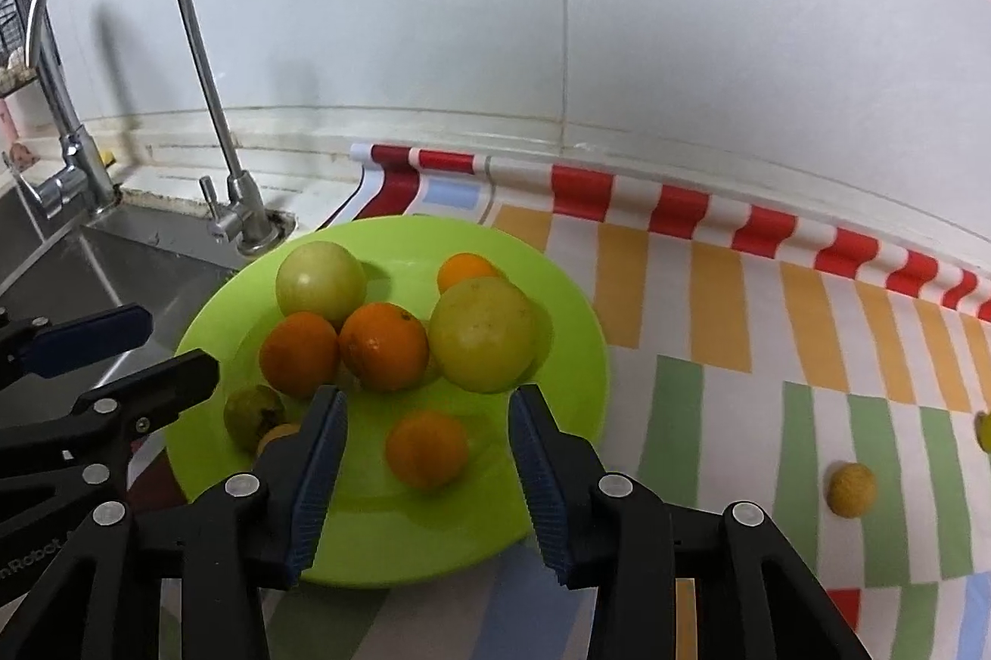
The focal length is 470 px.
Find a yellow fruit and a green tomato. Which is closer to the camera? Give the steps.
Yellow fruit: at (481, 326), depth: about 19.3 cm
Green tomato: at (321, 278), depth: about 23.1 cm
Comparison: 19.3 < 23.1
Answer: yellow fruit
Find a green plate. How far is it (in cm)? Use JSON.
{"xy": [389, 534], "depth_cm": 15.7}
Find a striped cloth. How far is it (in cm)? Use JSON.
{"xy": [775, 346], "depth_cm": 21.2}
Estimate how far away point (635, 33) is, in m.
0.241
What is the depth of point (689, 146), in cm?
27.0
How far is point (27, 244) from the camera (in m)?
0.431
